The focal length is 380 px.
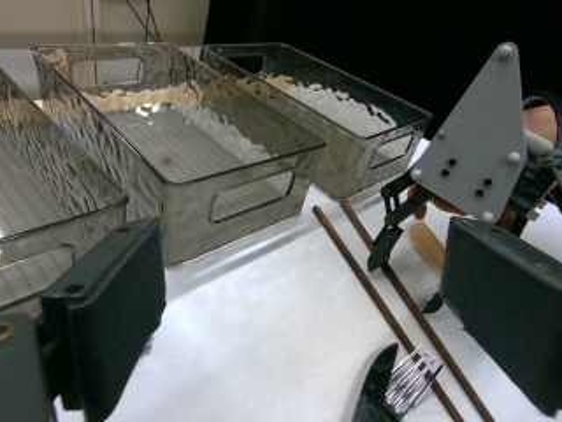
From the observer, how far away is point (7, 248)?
0.17 m

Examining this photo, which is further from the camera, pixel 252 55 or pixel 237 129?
pixel 252 55

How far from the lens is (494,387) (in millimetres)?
261

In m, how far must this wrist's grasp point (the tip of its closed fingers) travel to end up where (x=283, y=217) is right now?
0.24

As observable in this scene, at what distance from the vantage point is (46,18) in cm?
104.6

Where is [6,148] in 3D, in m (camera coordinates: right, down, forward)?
(-0.250, -0.057, 0.339)

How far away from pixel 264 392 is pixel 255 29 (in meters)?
1.11

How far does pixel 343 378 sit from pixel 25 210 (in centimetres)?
26.3

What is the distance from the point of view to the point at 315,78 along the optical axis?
555 mm

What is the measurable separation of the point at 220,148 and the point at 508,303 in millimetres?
381

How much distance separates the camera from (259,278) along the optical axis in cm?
29.1

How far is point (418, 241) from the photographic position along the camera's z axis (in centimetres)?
36.9

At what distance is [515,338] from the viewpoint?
0.08 metres

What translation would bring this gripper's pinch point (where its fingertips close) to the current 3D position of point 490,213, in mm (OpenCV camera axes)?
(109, -6, 99)

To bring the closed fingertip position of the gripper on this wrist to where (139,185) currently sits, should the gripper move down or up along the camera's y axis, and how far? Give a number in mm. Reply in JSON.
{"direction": "up", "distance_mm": 25}

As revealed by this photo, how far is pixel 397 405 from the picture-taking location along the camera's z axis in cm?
23.4

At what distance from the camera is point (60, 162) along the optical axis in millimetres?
270

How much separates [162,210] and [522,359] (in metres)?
0.22

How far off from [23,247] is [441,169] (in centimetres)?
22.4

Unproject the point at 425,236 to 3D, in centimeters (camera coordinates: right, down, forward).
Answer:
(14.0, 2.5, 37.0)

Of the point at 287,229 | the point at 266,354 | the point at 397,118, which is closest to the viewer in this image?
the point at 266,354

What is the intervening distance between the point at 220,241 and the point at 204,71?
221mm

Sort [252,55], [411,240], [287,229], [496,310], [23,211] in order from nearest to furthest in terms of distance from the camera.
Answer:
[496,310]
[23,211]
[287,229]
[411,240]
[252,55]

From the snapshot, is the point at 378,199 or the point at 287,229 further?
the point at 378,199

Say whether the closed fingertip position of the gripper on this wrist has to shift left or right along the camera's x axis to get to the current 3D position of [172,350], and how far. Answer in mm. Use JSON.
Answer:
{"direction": "left", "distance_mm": 73}

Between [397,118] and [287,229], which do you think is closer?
[287,229]

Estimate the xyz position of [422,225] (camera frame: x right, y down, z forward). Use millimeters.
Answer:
(141, 15, 382)
